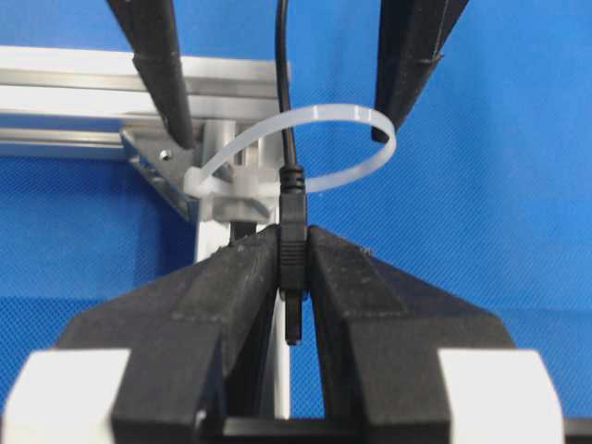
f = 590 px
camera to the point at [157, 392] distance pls 2.5 inches.
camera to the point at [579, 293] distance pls 8.9 inches.
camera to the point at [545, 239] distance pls 9.3 inches.
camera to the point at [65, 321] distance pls 7.9 inches.
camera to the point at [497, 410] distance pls 2.4 inches.
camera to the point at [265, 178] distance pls 7.7 inches.
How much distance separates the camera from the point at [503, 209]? 9.5 inches.
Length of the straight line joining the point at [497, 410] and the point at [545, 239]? 7.6 inches.
